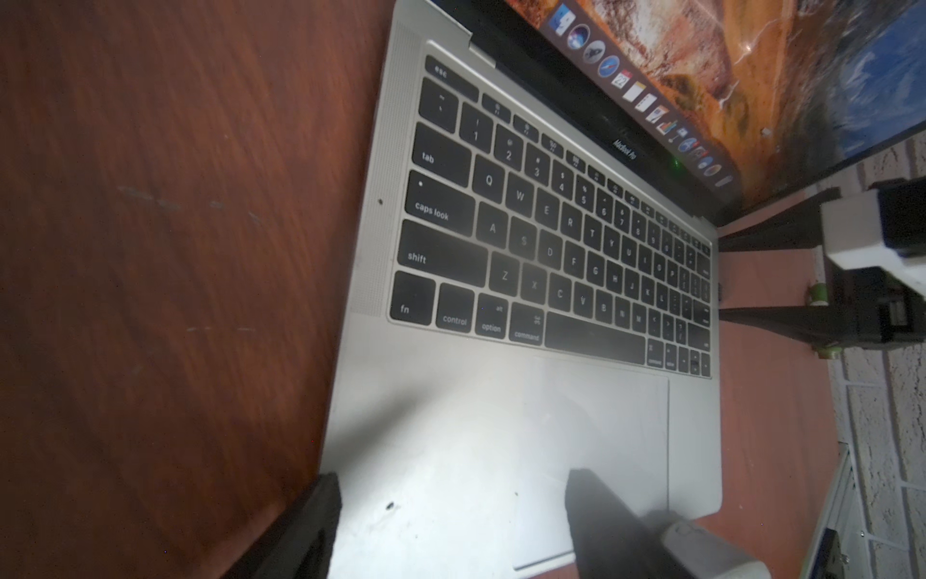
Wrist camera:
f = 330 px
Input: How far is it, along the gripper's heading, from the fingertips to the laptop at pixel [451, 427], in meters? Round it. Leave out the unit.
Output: 0.03
